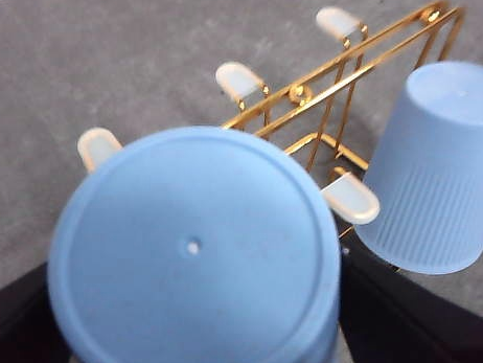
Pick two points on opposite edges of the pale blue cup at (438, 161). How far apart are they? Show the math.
Physical size ≈ 12.9 cm
Opposite edges: (407, 269), (468, 63)
Size in pixels = sqrt((468 - 407)^2 + (269 - 63)^2) = 215 px
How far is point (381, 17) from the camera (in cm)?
51.9
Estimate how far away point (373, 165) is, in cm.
29.4
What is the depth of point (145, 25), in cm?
52.8
